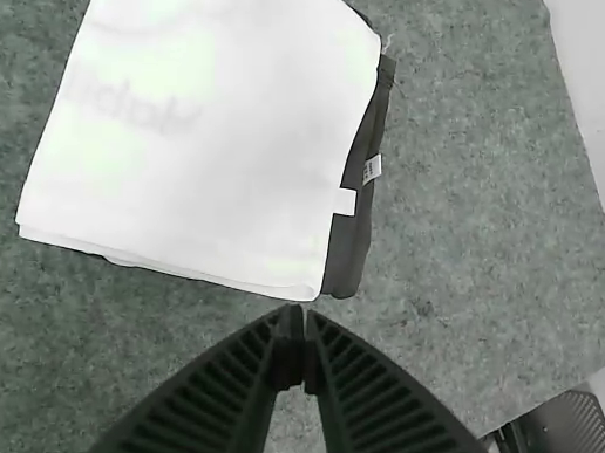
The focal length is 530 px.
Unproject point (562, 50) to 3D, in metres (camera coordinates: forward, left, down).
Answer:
(0.437, -0.219, -0.149)

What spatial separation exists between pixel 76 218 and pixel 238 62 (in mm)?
108

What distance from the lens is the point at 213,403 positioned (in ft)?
0.316

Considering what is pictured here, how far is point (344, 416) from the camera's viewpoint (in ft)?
0.308

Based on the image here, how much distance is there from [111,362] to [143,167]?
0.371ft

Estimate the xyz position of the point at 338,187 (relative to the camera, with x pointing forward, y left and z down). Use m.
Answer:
(0.279, -0.019, -0.020)

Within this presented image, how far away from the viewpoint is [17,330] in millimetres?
284

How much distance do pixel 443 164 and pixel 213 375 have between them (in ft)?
1.029

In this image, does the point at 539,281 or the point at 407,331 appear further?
the point at 539,281

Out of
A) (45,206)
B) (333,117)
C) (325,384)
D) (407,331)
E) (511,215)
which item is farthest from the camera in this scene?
(511,215)

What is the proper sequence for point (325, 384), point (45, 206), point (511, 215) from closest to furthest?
point (325, 384)
point (45, 206)
point (511, 215)

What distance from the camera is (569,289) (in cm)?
41.4

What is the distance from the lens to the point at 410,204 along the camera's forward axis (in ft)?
1.224

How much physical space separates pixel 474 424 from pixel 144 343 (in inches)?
9.28

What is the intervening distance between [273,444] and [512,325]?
19.9 centimetres

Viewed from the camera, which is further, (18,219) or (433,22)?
(433,22)

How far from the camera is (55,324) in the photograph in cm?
29.0

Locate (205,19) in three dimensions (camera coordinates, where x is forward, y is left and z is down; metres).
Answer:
(0.268, 0.047, -0.102)

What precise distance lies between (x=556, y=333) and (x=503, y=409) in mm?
77

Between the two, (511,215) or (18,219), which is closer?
(18,219)

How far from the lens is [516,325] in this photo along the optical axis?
0.393 metres

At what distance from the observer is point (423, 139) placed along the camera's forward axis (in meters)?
0.382

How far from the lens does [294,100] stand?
0.277 metres
